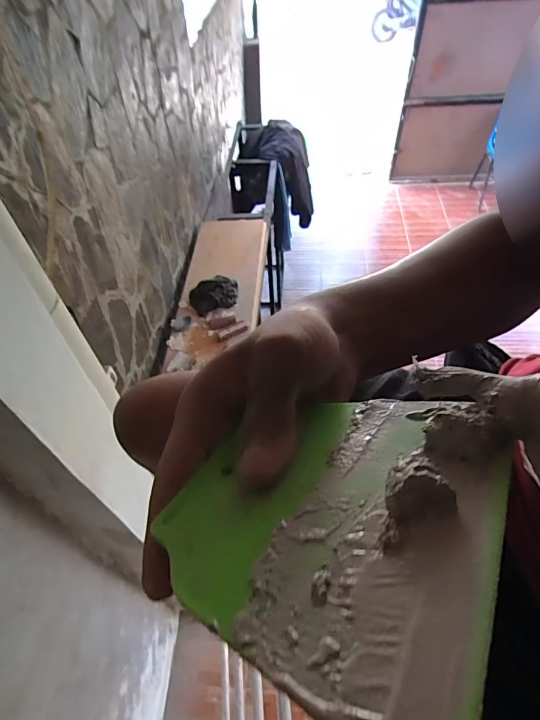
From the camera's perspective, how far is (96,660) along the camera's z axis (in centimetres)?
116.7

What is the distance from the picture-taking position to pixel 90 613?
110.7 centimetres

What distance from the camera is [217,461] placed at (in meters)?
0.171

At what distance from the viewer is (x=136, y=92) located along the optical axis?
1276mm

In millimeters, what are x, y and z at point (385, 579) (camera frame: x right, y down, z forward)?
(30, 58, 109)

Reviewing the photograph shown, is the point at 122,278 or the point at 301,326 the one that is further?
the point at 122,278

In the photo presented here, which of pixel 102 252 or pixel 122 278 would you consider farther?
pixel 122 278

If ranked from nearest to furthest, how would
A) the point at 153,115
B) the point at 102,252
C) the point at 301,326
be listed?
the point at 301,326, the point at 102,252, the point at 153,115

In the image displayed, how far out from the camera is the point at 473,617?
9.7 centimetres

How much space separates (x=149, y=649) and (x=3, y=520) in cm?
119.1

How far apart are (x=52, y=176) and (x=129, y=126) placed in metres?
0.488

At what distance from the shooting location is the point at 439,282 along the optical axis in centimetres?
29.7

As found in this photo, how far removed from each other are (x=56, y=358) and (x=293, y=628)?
0.707 meters

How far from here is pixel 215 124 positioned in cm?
250.3

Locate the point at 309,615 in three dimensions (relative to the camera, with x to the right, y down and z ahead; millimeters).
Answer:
(10, 65, 104)

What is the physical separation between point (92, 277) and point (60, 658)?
92.2 cm

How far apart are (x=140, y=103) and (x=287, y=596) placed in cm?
152.7

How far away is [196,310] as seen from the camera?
1587 millimetres

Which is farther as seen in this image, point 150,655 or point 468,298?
point 150,655

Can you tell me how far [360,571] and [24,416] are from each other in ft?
2.029

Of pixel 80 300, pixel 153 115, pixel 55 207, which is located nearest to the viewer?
pixel 55 207

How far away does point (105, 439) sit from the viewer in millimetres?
838

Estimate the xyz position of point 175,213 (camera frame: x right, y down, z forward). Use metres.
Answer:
(-0.389, -0.600, 1.732)
